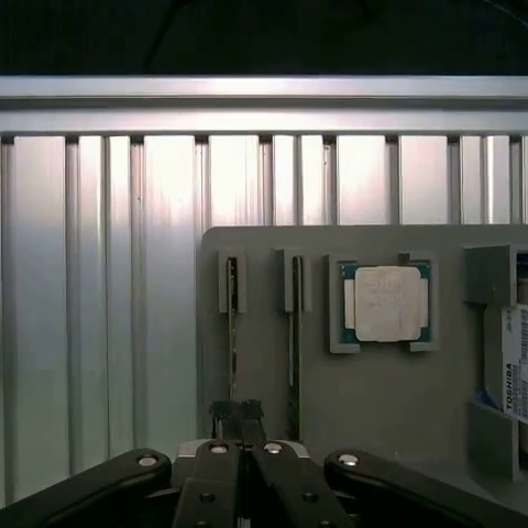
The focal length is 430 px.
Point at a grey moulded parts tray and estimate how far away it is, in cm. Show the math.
Pixel: (393, 400)
Opposite edges: (200, 346), (481, 346)
Size in pixels = 481 - 200 = 281 px
Real size ~ 17.2 cm
Distance from the camera = focal length * real size / size in pixels = 430 * 17.2 / 281 = 26.3 cm
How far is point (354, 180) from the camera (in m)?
0.27
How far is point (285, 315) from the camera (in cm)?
26.1
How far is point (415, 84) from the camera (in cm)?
27.2
